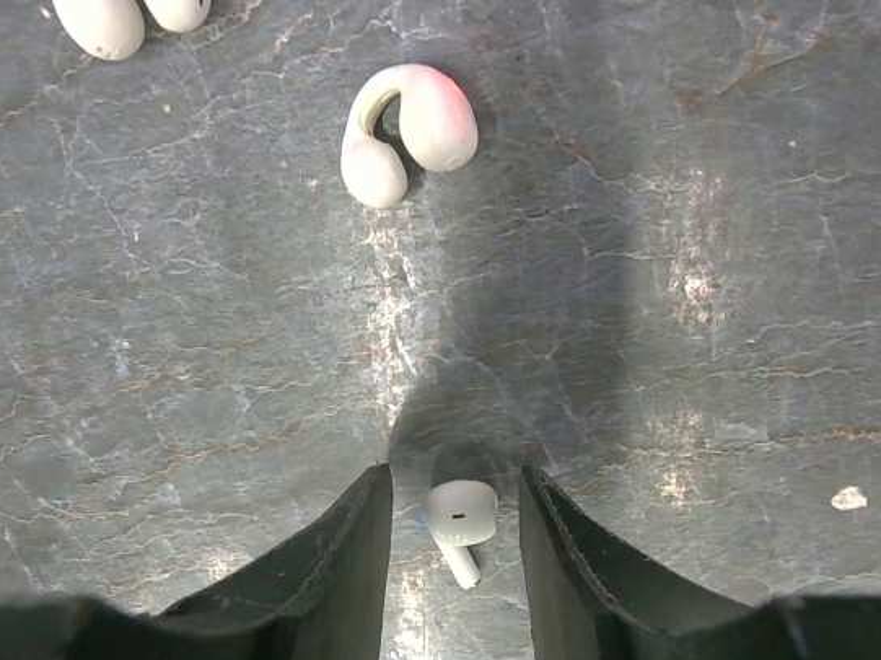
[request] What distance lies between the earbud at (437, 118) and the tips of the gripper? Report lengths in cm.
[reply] 7.8
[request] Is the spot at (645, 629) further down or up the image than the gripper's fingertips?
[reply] down
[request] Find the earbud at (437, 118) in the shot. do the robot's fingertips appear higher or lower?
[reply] lower
